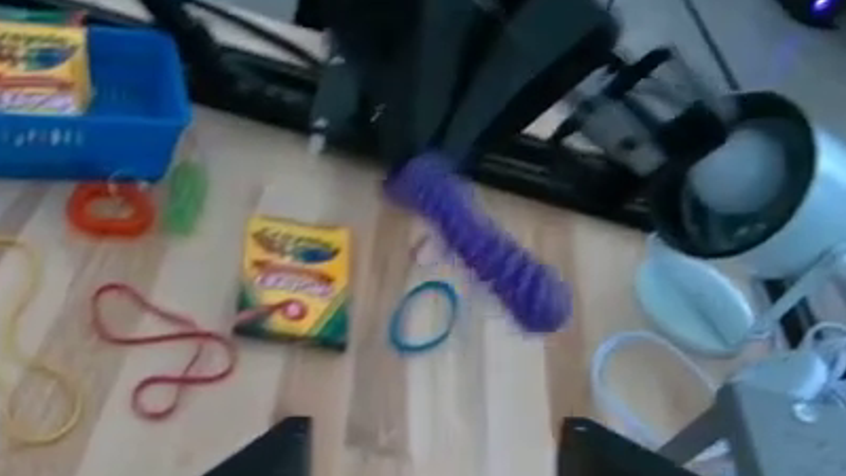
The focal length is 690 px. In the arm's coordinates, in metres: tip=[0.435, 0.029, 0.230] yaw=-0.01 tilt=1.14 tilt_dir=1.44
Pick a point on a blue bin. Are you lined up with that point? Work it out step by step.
Blue bin: at (108, 142)
Where the gripper would land, going straight down: below the picture
Error right in the picture ≈ -0.136 m
Error up in the picture ≈ 0.330 m
Picture right, in the arm's axes = (cos(yaw), sin(yaw)) = (cos(-0.01), sin(-0.01)) = (1.000, -0.010)
Picture up, in the arm's axes = (-sin(yaw), cos(yaw)) = (0.010, 1.000)
Move = error right * picture right + error up * picture up = -0.136 * (1.000, -0.010) + 0.330 * (0.010, 1.000) = (-0.133, 0.331) m
New position = tip + move = (0.435, 0.029) + (-0.133, 0.331) = (0.302, 0.360) m
Length of the move = sqrt((-0.133)^2 + 0.331^2) = 0.357 m
Lined up (within 0.02 m)? 0.357 >= 0.02, so no
